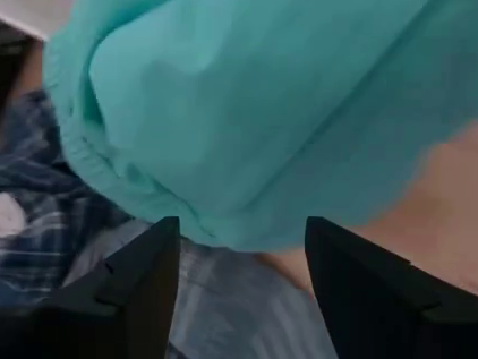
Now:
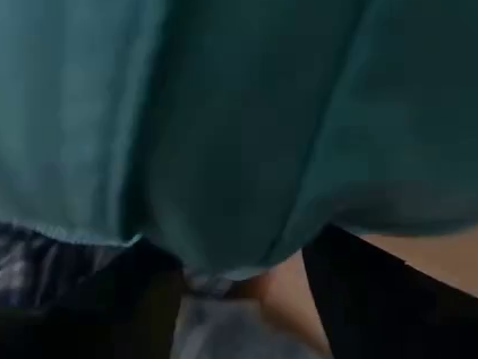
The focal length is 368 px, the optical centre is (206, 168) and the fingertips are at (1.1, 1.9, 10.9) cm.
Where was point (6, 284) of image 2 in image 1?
[50, 226]
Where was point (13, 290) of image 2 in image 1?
[56, 230]
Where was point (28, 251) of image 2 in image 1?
[61, 203]
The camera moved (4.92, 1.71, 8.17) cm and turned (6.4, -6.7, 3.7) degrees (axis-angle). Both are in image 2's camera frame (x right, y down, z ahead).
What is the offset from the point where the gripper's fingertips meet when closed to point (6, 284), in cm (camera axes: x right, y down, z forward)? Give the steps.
Match in image 1: (50, 226)
Lens distortion: small
Corrected for the turn = (50, 226) rotated by (-6.4, 6.7, -3.7) degrees = (101, 274)
Parallax in x = 101 - 6 = 95 px
Pixels from centre = 101 - 206 = -105 px
Depth = (focal length * move right - pixels from centre * move ahead) / parallax = (368 * 4.92 - (-105) * 8.17) / 95 = (1810.56 - (-857.85)) / 95 = 2668.41 / 95 = 28.1 cm
Right of the camera ~ -15.5 cm
Down from the camera ~ 9.0 cm
Offset = (right, down, depth) - fingertips = (-15.5, 9.0, 28.1) - (1.1, 1.9, 10.9) = (-16.6, 7.1, 17.2) cm
Would closing now pinch that exact spot? no
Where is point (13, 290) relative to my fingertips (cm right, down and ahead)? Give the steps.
Match in image 1: (56, 230)
Lens distortion: small
Corrected for the turn = (56, 230) rotated by (-6.4, 6.7, -3.7) degrees = (106, 278)
Parallax in x = 106 - 13 = 93 px
Pixels from centre = 106 - 206 = -100 px
Depth = (focal length * move right - pixels from centre * move ahead) / parallax = (368 * 4.92 - (-100) * 8.17) / 93 = (1810.56 - (-817)) / 93 = 2627.56 / 93 = 28.3 cm
Right of the camera ~ -15.1 cm
Down from the camera ~ 9.5 cm
Offset = (right, down, depth) - fingertips = (-15.1, 9.5, 28.3) - (1.1, 1.9, 10.9) = (-16.2, 7.6, 17.4) cm
Would closing now pinch that exact spot? no
